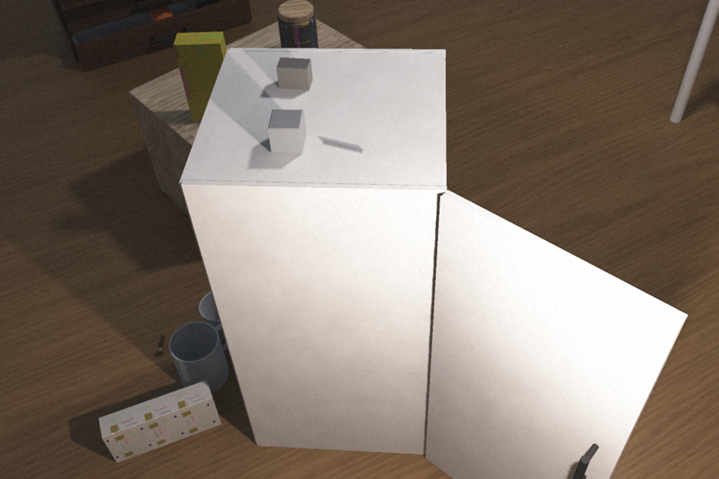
What's the spatial distance between the box located at (159, 421) and the mug located at (197, 347)? I need it in m. -> 0.19
Along the viewing direction, how far away is the spot at pixel (700, 212)? I need it in m. -> 1.65
What depth would a depth sensor at the camera report for the spot at pixel (34, 308)? I need it in m. -> 1.54
i need the depth for the box located at (159, 421)
I need it in m. -> 1.25
Tell me the distance between the camera and the jar located at (297, 25). I need it in m. -> 1.53
Am I right that the spot at pixel (583, 395) is closer to the camera than the mug located at (197, 347), or not? -> yes
Tell me the distance from the viewpoint to the spot at pixel (457, 330). I need it in m. -> 0.96
